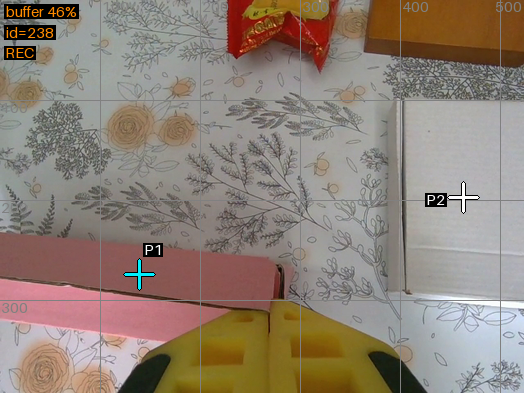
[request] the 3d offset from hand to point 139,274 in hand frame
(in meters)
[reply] Move the gripper 0.040m left, 0.008m up and 0.010m forward.
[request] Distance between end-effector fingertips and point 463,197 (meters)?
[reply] Approximately 0.166m.
